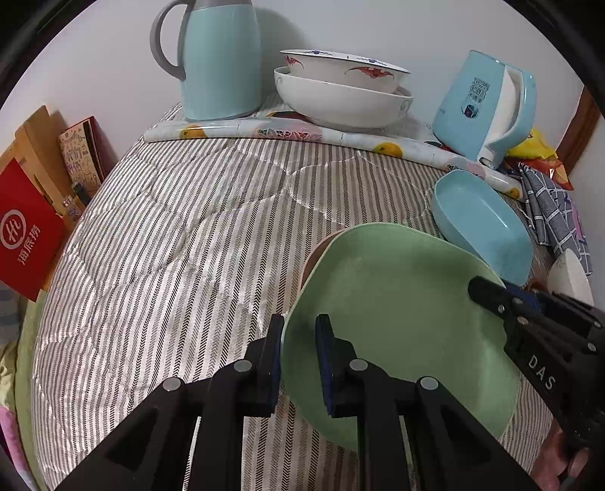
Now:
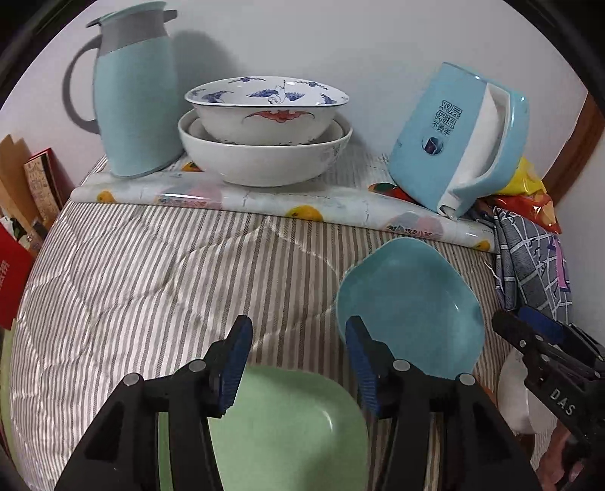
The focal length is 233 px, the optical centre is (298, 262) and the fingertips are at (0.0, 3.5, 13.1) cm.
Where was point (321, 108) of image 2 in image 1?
[399, 72]
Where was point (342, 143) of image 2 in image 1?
[411, 100]
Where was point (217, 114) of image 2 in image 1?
[321, 65]
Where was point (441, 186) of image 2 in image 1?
[479, 141]
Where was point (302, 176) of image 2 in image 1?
[385, 121]
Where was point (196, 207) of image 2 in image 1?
[294, 139]
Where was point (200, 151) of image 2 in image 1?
[310, 90]
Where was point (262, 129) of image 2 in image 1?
[359, 81]
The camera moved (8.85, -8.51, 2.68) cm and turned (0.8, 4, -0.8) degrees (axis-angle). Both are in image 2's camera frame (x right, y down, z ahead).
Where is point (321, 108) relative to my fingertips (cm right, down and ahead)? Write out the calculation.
In image 1: (399, 72)
Lens distortion: too large to triangulate
Depth ≈ 17.0 cm
Right of the camera ≈ 1.9 cm
Down from the camera ≈ -13.4 cm
From the fingertips = (right, down, depth) - fingertips = (1.9, -13.4, 17.0) - (0.0, 3.5, 13.1) = (1.9, -16.9, 3.9) cm
Between the fingers? no
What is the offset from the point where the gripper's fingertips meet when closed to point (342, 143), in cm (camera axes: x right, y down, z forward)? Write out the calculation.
In image 1: (411, 100)
Lens distortion: too large to triangulate
Depth ≈ 19.7 cm
Right of the camera ≈ 4.1 cm
Down from the camera ≈ -11.3 cm
From the fingertips = (right, down, depth) - fingertips = (4.1, -11.3, 19.7) - (0.0, 3.5, 13.1) = (4.1, -14.8, 6.6) cm
Between the fingers? no
